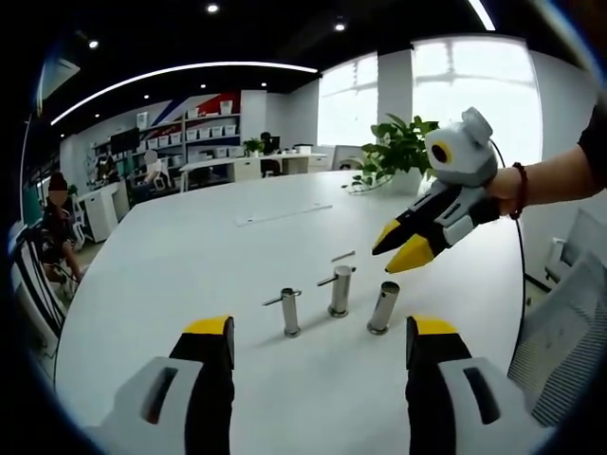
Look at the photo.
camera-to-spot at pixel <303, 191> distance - 793 mm.
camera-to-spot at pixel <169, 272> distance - 287 mm.
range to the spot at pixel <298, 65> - 3259 mm.
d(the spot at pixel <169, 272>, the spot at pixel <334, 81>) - 4681 mm.
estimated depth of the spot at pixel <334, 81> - 3485 mm.
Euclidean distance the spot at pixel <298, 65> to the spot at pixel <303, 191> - 4234 mm.
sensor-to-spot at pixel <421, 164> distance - 696 mm.
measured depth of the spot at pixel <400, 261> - 182 mm.
